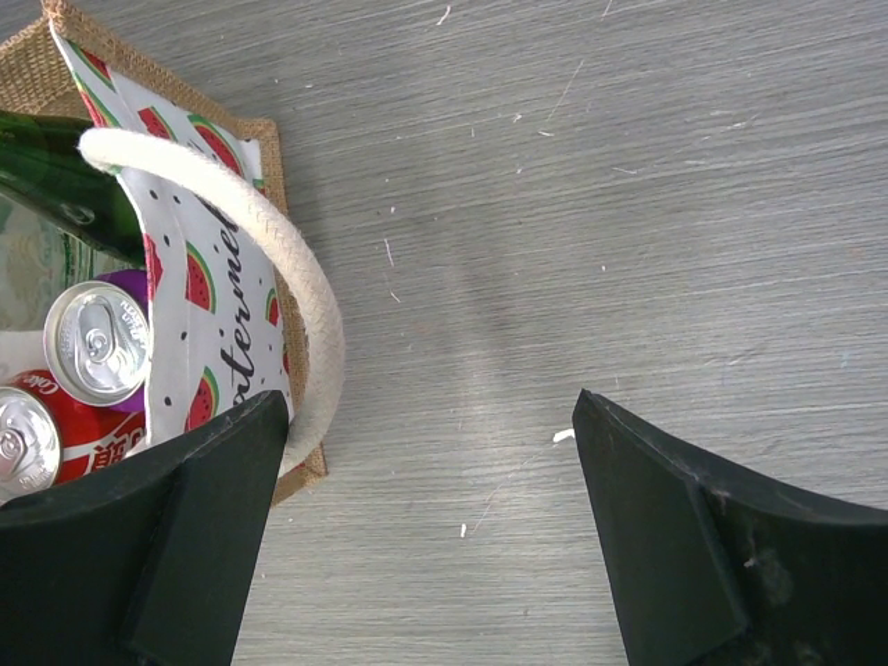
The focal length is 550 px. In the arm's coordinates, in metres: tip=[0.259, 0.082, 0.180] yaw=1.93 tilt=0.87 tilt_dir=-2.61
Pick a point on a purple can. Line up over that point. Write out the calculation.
Purple can: pixel (97, 332)
Going straight down, the gripper lands at: (492, 362)
Error right in the image ≈ -0.157 m
Error up in the image ≈ 0.019 m
Image right, in the arm's axes = (cos(yaw), sin(yaw)) = (cos(1.93), sin(1.93)) = (-0.352, 0.936)
Image up, in the arm's axes = (-sin(yaw), cos(yaw)) = (-0.936, -0.352)
Move = error right · image right + error up · image up = -0.157 · (-0.352, 0.936) + 0.019 · (-0.936, -0.352) = (0.037, -0.154) m
Target = tip + move = (0.259, 0.082) + (0.037, -0.154) = (0.296, -0.072) m
Length of the move = √(0.037² + (-0.154)²) = 0.158 m
Lined up already (within 0.02 m)? 0.158 ≥ 0.02, so no
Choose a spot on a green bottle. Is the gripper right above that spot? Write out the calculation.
Green bottle: pixel (45, 172)
Going straight down, the gripper lands at: (492, 362)
Error right in the image ≈ -0.148 m
Error up in the image ≈ 0.078 m
Image right, in the arm's axes = (cos(yaw), sin(yaw)) = (cos(1.93), sin(1.93)) = (-0.352, 0.936)
Image up, in the arm's axes = (-sin(yaw), cos(yaw)) = (-0.936, -0.352)
Move = error right · image right + error up · image up = -0.148 · (-0.352, 0.936) + 0.078 · (-0.936, -0.352) = (-0.021, -0.166) m
Target = tip + move = (0.259, 0.082) + (-0.021, -0.166) = (0.238, -0.084) m
Length of the move = √((-0.021)² + (-0.166)²) = 0.167 m
Lined up (within 0.02 m)? 0.167 ≥ 0.02, so no
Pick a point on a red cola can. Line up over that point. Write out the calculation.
Red cola can: pixel (57, 437)
Going straight down, the gripper lands at: (492, 362)
Error right in the image ≈ -0.180 m
Error up in the image ≈ -0.027 m
Image right, in the arm's axes = (cos(yaw), sin(yaw)) = (cos(1.93), sin(1.93)) = (-0.352, 0.936)
Image up, in the arm's axes = (-sin(yaw), cos(yaw)) = (-0.936, -0.352)
Move = error right · image right + error up · image up = -0.180 · (-0.352, 0.936) + (-0.027) · (-0.936, -0.352) = (0.089, -0.159) m
Target = tip + move = (0.259, 0.082) + (0.089, -0.159) = (0.348, -0.077) m
Length of the move = √(0.089² + (-0.159)²) = 0.182 m
Lined up already (within 0.02 m)? 0.182 ≥ 0.02, so no
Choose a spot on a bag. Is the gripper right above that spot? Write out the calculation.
Bag: pixel (229, 262)
Going straight down, the gripper lands at: (492, 362)
Error right in the image ≈ -0.110 m
Error up in the image ≈ 0.051 m
Image right, in the arm's axes = (cos(yaw), sin(yaw)) = (cos(1.93), sin(1.93)) = (-0.352, 0.936)
Image up, in the arm's axes = (-sin(yaw), cos(yaw)) = (-0.936, -0.352)
Move = error right · image right + error up · image up = -0.110 · (-0.352, 0.936) + 0.051 · (-0.936, -0.352) = (-0.009, -0.121) m
Target = tip + move = (0.259, 0.082) + (-0.009, -0.121) = (0.250, -0.039) m
Length of the move = √((-0.009)² + (-0.121)²) = 0.121 m
Lined up (within 0.02 m)? 0.121 ≥ 0.02, so no
